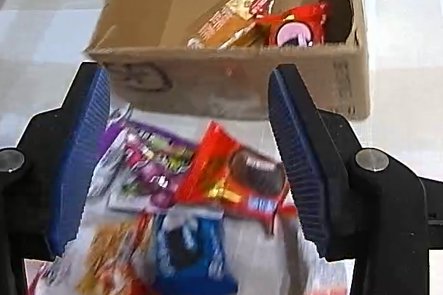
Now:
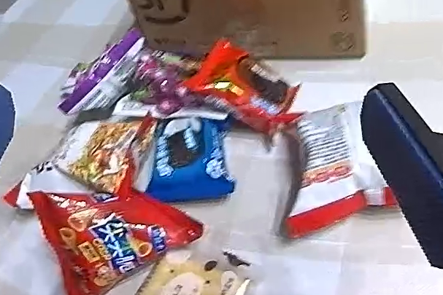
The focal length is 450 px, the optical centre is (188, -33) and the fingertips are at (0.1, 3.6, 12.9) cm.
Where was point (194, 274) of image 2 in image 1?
out of view
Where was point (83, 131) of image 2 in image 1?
[82, 239]
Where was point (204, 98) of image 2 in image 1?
[199, 203]
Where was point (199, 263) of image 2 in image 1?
out of view
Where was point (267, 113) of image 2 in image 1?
[265, 212]
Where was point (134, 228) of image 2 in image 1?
out of view
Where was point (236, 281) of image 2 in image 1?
out of view
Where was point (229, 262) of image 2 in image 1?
out of view
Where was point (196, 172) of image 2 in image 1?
[199, 274]
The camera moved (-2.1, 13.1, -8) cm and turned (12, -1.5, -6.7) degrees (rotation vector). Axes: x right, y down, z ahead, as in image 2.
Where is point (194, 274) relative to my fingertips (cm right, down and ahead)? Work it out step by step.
Same point in image 1: out of view, so can't triangulate
Depth by eye ~ 23.7 cm
Right of the camera ~ 0.4 cm
Down from the camera ~ 19.5 cm
From the fingertips = (right, down, depth) - fingertips = (0.4, 19.5, 23.7) - (0.1, 3.6, 12.9) = (0.3, 15.9, 10.8) cm
Between the fingers? no
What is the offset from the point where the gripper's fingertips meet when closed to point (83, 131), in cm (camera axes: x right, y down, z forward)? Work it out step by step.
Same point in image 1: (82, 239)
Lens distortion: too large to triangulate
Depth by eye ~ 33.1 cm
Right of the camera ~ -8.3 cm
Down from the camera ~ 12.9 cm
From the fingertips = (right, down, depth) - fingertips = (-8.3, 12.9, 33.1) - (0.1, 3.6, 12.9) = (-8.4, 9.3, 20.2) cm
Between the fingers? no
